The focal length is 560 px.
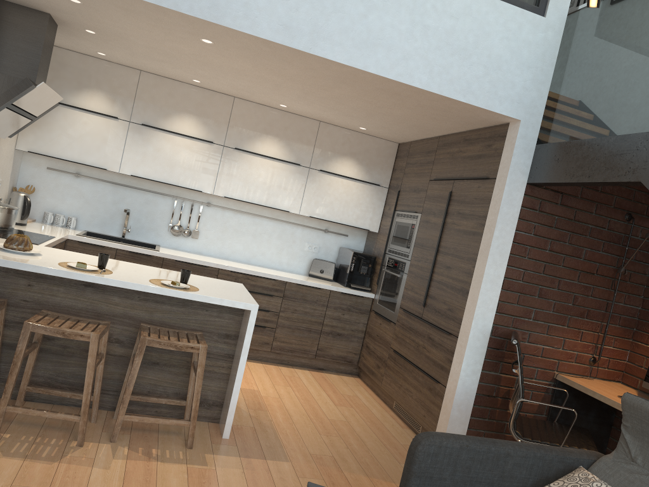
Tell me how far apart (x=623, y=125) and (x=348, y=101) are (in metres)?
1.99

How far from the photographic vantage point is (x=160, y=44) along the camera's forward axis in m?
3.99

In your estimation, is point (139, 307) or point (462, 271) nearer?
point (139, 307)

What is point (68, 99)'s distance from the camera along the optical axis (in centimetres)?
493

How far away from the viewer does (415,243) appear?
4.94 metres

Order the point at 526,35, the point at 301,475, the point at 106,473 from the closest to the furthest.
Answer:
the point at 106,473
the point at 301,475
the point at 526,35

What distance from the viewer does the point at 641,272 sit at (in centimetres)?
418

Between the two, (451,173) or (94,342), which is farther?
(451,173)

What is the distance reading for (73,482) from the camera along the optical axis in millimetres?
2597

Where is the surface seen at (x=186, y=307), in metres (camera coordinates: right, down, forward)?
(-0.87, 0.40, 3.54)

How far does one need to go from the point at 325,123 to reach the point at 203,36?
2.18m

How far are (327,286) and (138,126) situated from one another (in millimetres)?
2291

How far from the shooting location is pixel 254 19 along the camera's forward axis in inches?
128

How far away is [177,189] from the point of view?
5.56 metres

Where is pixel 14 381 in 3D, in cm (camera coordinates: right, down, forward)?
(-158, 70, 287)

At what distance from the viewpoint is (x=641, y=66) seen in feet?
10.3

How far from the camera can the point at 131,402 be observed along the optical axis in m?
3.51

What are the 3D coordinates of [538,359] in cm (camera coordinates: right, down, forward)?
(153, 83, 402)

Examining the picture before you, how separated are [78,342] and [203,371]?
2.70ft

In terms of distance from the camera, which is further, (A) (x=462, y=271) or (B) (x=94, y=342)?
(A) (x=462, y=271)

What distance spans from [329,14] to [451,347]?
2.38 metres

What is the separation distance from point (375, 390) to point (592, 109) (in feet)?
9.95

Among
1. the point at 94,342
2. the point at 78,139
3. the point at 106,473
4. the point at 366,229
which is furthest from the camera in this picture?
the point at 366,229
